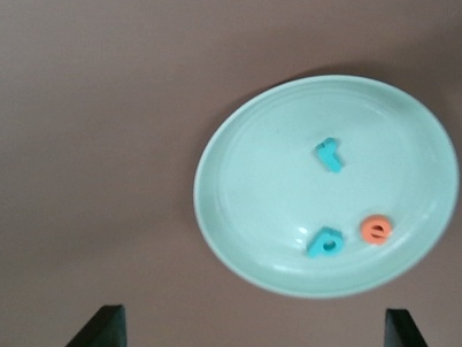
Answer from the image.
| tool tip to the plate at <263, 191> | 0.195 m |
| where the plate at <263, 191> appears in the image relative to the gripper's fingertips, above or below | above |
